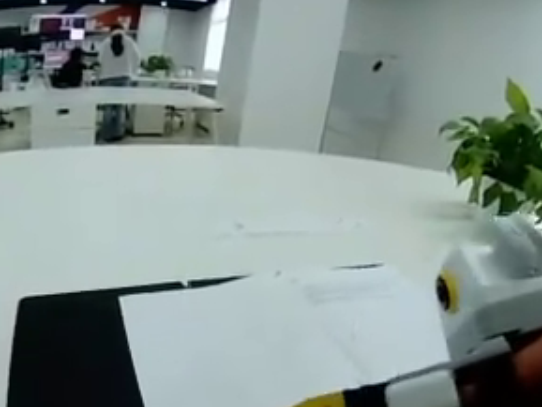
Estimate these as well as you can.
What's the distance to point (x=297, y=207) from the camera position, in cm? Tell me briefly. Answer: Point (x=297, y=207) has a depth from the camera of 74.6 centimeters.
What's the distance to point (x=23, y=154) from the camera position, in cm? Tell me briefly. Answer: Point (x=23, y=154) has a depth from the camera of 87.8 centimeters.
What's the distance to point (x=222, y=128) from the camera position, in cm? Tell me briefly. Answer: Point (x=222, y=128) has a depth from the camera of 322.1 centimeters.
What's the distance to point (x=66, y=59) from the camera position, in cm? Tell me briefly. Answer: Point (x=66, y=59) has a depth from the camera of 412.6 centimeters.
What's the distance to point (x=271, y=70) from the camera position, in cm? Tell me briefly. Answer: Point (x=271, y=70) has a depth from the camera of 289.8 centimeters.
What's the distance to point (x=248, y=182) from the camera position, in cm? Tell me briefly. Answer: Point (x=248, y=182) has a depth from the camera of 85.5 centimeters.
